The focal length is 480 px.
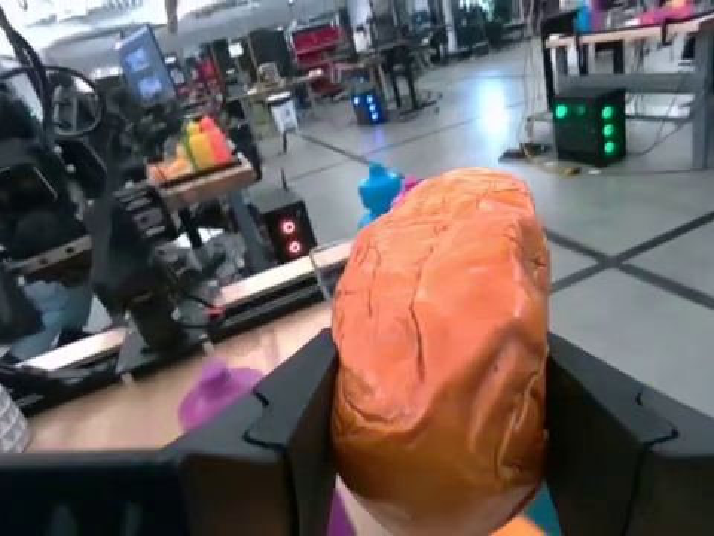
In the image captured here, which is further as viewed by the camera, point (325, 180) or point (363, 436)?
point (325, 180)

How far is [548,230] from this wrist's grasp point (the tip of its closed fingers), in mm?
2711

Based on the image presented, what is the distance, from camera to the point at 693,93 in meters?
2.679

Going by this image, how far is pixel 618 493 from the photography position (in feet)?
0.210

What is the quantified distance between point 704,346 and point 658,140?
2303 mm

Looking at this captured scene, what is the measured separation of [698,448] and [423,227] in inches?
2.48

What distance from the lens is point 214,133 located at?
2.003m

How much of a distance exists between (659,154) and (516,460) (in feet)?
12.267

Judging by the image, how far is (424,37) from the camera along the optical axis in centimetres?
604.4

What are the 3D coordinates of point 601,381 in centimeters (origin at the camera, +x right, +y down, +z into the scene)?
(3.9, 1.8, 7.4)

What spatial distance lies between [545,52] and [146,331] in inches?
154.80

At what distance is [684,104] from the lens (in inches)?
123.42

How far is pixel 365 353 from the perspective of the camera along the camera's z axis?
86 millimetres

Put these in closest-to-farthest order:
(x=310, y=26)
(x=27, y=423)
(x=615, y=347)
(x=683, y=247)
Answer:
(x=27, y=423)
(x=615, y=347)
(x=683, y=247)
(x=310, y=26)

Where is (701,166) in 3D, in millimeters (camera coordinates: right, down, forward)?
(2086, -617, 2758)

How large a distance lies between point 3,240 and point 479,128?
4904 mm

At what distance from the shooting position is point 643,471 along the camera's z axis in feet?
0.191

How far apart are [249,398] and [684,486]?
0.057m

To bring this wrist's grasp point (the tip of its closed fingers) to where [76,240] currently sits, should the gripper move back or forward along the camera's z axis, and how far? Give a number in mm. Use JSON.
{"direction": "forward", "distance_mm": 298}

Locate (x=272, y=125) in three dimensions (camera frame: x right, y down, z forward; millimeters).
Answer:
(-1026, -1754, 6024)

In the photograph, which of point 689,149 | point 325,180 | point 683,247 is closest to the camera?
point 683,247

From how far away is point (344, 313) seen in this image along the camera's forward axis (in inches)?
3.81

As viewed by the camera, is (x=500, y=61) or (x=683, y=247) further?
(x=500, y=61)

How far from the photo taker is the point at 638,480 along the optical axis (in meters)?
0.059

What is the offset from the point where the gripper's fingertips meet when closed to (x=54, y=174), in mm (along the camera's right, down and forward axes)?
(-259, -92, 291)

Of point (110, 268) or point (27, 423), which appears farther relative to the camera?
point (27, 423)

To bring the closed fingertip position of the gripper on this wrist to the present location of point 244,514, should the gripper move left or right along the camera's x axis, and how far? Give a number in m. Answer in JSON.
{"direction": "left", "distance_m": 0.030}
